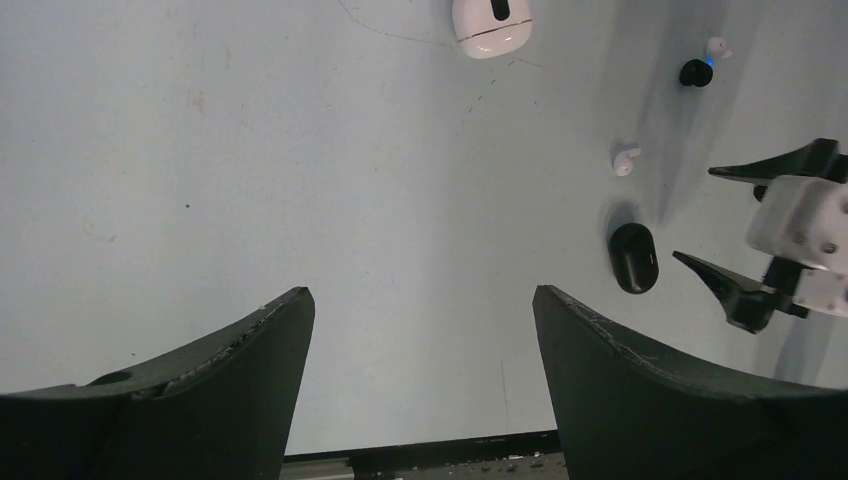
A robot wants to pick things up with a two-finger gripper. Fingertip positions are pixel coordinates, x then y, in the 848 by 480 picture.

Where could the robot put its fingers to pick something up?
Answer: [[619, 210], [630, 300]]

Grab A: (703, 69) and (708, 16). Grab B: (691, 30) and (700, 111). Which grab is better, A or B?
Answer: B

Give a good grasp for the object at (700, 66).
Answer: [[691, 98], [694, 46]]

